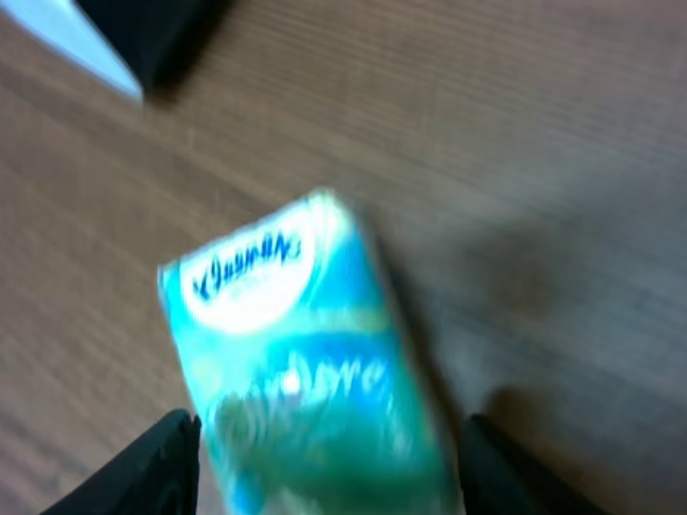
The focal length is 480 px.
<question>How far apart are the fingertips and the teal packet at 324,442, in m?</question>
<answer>0.007</answer>
